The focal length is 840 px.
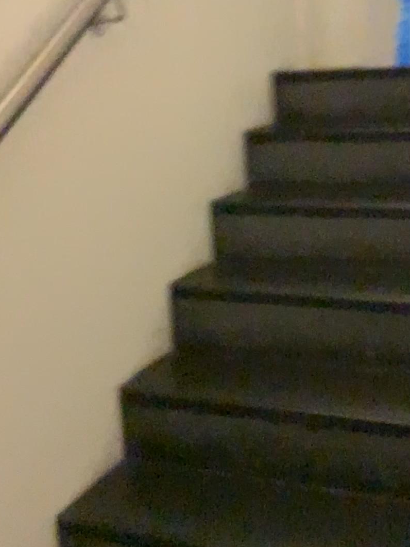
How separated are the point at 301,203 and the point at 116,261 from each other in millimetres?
660

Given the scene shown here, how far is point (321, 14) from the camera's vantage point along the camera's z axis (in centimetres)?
282

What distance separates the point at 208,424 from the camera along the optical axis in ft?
5.95

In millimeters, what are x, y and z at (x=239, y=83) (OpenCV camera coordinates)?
(110, -594, 2608)

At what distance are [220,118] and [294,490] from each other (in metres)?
1.20

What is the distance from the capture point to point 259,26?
2.75 m

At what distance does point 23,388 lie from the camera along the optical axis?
5.21ft

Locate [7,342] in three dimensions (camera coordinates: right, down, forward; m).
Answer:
(-0.35, 0.13, 1.53)

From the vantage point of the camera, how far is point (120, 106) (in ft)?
6.24

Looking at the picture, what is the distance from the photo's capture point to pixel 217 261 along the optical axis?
2288mm

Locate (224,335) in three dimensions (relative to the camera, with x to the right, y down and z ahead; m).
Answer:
(0.05, 0.15, 2.03)

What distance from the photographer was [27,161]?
156cm

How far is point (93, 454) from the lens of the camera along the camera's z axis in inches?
72.7

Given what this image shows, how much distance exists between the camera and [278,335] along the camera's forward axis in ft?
6.49
